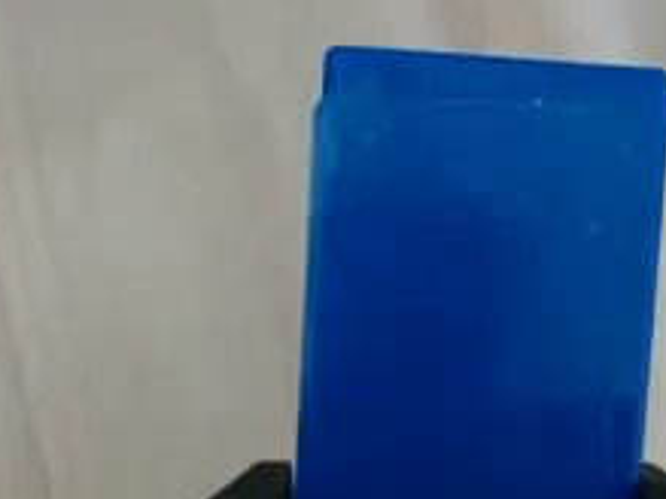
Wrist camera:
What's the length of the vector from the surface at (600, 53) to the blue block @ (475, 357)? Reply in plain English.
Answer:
Somewhere around 0.138 m.
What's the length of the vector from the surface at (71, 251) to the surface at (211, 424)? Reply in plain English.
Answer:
Somewhere around 0.040 m.
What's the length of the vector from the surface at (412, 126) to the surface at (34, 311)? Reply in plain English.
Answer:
Somewhere around 0.101 m.
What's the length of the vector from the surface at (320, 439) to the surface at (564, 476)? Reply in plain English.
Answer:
Somewhere around 0.024 m.
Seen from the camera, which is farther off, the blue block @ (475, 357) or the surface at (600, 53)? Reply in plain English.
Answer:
That's the surface at (600, 53).
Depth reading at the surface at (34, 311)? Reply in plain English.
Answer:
It's about 0.175 m away.
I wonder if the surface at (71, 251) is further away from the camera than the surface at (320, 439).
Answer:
yes
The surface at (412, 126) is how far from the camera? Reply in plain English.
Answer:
Its depth is about 0.097 m.
